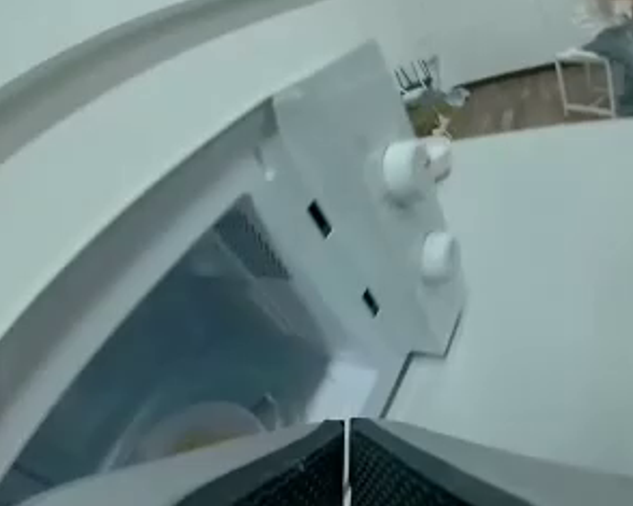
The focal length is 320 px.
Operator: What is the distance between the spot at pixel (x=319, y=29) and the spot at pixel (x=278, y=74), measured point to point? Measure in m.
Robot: My estimate is 0.542 metres.
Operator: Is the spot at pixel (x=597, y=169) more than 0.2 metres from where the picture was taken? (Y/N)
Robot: Y.
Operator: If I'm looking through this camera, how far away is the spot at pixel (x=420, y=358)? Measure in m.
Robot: About 0.294 metres.
